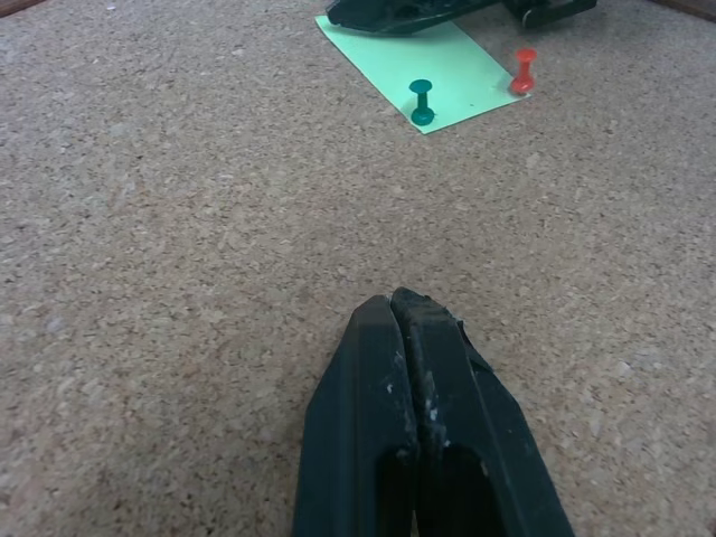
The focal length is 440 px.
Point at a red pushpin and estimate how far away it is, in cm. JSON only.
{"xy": [521, 69], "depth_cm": 15.0}
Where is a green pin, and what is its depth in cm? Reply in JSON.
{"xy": [422, 102], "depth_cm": 14.0}
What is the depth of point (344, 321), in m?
0.10
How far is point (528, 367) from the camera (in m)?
0.10
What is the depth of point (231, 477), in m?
0.09
